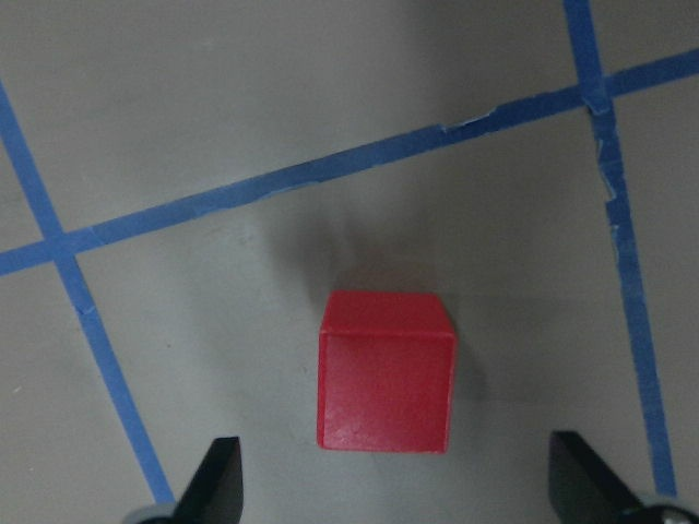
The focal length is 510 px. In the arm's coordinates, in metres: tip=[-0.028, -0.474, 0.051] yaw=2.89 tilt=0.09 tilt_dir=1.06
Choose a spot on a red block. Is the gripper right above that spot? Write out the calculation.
Red block: pixel (386, 371)
Where the gripper would land: (388, 406)
Error right in the picture ≈ -0.001 m
Error up in the picture ≈ 0.013 m
Picture right, in the arm's axes = (cos(yaw), sin(yaw)) = (cos(2.89), sin(2.89)) = (-0.969, 0.249)
Picture up, in the arm's axes = (-sin(yaw), cos(yaw)) = (-0.249, -0.969)
Move = error right * picture right + error up * picture up = -0.001 * (-0.969, 0.249) + 0.013 * (-0.249, -0.969) = (-0.002, -0.013) m
Target = tip + move = (-0.028, -0.474) + (-0.002, -0.013) = (-0.030, -0.487) m
Length of the move = sqrt((-0.002)^2 + (-0.013)^2) = 0.013 m
Lined up (within 0.02 m)? 0.013 < 0.02, so yes
